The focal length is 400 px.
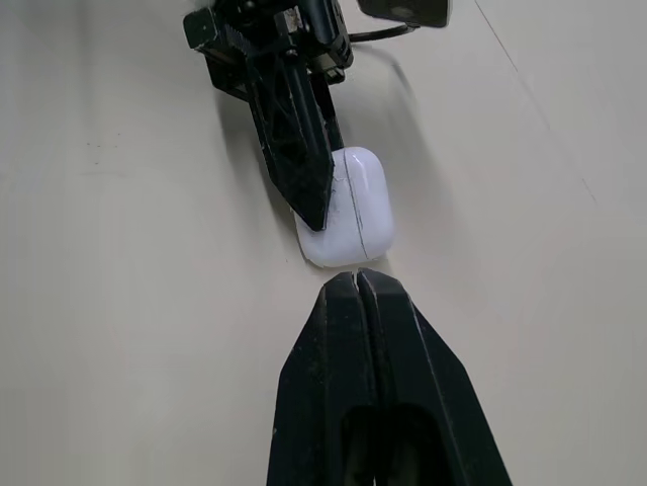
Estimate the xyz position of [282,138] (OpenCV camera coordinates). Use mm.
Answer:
(-18, -44, 164)

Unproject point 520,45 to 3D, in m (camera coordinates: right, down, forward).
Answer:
(0.158, -0.162, 0.316)

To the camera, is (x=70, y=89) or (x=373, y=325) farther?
(x=70, y=89)

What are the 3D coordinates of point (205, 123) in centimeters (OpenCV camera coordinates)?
(-6.2, -6.3, 20.2)

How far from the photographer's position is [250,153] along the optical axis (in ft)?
0.66

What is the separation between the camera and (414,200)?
0.22 meters

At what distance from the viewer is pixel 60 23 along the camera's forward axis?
204mm

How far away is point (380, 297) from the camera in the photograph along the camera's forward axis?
75 millimetres

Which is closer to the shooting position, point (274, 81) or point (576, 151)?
point (274, 81)

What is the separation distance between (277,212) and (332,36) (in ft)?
0.27

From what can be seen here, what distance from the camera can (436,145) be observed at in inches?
9.64

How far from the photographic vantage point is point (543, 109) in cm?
28.9

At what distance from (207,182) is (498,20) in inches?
11.29

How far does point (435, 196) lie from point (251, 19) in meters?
0.13

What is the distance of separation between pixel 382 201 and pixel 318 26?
0.255 feet

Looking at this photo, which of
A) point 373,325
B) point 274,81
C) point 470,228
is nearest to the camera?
point 373,325

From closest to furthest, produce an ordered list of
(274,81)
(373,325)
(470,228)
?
(373,325)
(274,81)
(470,228)

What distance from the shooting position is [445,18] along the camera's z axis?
0.552 ft

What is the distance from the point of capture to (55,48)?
198mm

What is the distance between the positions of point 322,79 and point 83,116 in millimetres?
116

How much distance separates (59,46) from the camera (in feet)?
0.65

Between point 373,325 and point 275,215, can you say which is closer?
point 373,325

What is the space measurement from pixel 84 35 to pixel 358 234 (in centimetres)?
17.9
